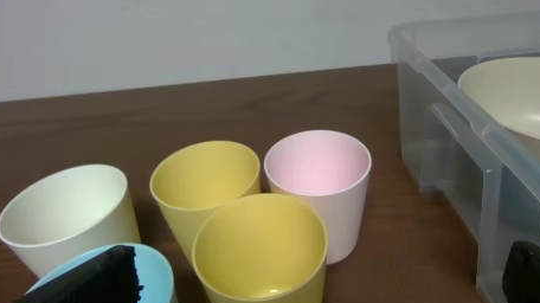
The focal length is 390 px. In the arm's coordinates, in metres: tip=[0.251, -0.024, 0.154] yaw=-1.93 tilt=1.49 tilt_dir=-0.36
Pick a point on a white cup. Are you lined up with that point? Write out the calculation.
White cup: at (66, 217)
Going straight down, the gripper lands: below the picture
Offset right in the picture ≈ -0.185 m
Offset up in the picture ≈ 0.144 m
Picture right, in the arm's axes = (cos(yaw), sin(yaw)) = (cos(-1.93), sin(-1.93)) = (-0.352, -0.936)
Picture up, in the arm's axes = (-sin(yaw), cos(yaw)) = (0.936, -0.352)
Move = offset right × picture right + offset up × picture up = -0.185 × (-0.352, -0.936) + 0.144 × (0.936, -0.352) = (0.200, 0.122) m
New position = tip + move = (0.251, -0.024) + (0.200, 0.122) = (0.451, 0.098) m
Length of the move = √(0.200² + 0.122²) = 0.234 m
Lined up (within 0.02 m)? 0.234 ≥ 0.02, so no
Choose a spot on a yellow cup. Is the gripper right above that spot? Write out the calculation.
Yellow cup: at (206, 175)
Going straight down, the gripper lands: below the picture
Offset right in the picture ≈ -0.089 m
Offset up in the picture ≈ 0.184 m
Picture right, in the arm's axes = (cos(yaw), sin(yaw)) = (cos(-1.93), sin(-1.93)) = (-0.352, -0.936)
Picture up, in the arm's axes = (-sin(yaw), cos(yaw)) = (0.936, -0.352)
Move = offset right × picture right + offset up × picture up = -0.089 × (-0.352, -0.936) + 0.184 × (0.936, -0.352) = (0.204, 0.019) m
New position = tip + move = (0.251, -0.024) + (0.204, 0.019) = (0.455, -0.005) m
Length of the move = √(0.204² + 0.019²) = 0.205 m
Lined up (within 0.02 m)? 0.205 ≥ 0.02, so no
